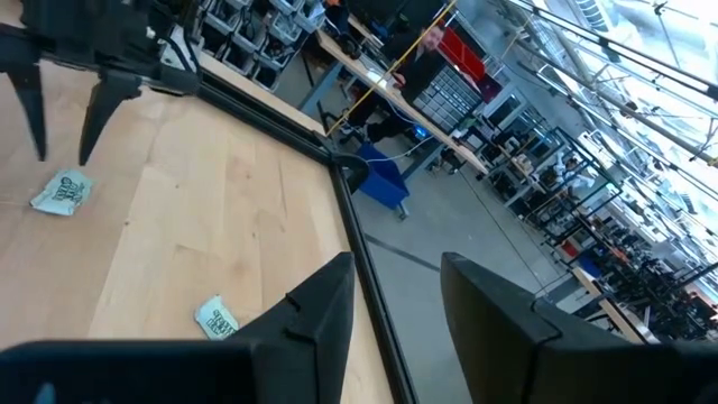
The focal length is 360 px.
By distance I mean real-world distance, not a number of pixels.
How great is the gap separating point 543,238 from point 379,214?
3050 millimetres

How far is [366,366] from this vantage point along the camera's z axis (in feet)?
1.351

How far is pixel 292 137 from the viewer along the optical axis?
656 millimetres

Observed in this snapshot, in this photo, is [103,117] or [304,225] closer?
[103,117]

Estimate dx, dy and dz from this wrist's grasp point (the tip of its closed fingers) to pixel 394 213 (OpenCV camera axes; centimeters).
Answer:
(28.7, 7.0, 315.3)

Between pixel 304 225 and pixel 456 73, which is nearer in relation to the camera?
pixel 304 225

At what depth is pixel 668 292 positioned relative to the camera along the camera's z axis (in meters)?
2.848

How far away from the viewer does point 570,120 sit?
16.667 feet

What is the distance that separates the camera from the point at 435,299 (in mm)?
2704

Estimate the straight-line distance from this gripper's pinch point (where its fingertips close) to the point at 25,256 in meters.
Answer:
0.291

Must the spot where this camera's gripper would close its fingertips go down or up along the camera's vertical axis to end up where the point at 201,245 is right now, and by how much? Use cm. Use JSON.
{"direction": "down", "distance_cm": 2.4}

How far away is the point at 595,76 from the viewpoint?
4922 mm

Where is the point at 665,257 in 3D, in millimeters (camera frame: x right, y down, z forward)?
(3498, 616, 4125)

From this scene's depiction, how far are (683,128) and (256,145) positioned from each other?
5759 mm

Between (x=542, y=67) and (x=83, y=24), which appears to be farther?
(x=542, y=67)

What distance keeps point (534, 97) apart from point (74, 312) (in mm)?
5843

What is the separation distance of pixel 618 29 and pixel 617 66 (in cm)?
46.0

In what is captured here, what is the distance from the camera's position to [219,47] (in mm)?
1945

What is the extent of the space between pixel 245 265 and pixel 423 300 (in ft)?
7.662

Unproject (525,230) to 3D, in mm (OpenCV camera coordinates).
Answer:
(2260, 367, 4971)

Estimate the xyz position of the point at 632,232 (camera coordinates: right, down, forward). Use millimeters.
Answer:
(3387, 362, 4492)

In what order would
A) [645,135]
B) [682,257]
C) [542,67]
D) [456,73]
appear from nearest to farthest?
1. [456,73]
2. [682,257]
3. [645,135]
4. [542,67]

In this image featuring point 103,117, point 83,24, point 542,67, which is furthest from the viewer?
point 542,67

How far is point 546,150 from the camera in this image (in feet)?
16.536

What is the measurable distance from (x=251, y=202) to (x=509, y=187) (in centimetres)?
524.1

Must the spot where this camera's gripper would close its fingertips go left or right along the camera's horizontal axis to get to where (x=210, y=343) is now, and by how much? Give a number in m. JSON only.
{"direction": "left", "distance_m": 0.025}

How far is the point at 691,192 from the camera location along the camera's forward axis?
4.415 m
